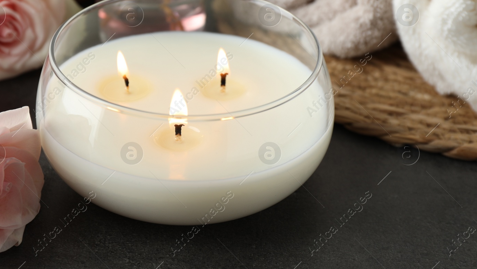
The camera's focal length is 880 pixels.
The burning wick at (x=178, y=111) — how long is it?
2.6 centimetres

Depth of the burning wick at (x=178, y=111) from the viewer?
45.1 centimetres

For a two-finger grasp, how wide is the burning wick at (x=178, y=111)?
1.0 centimetres

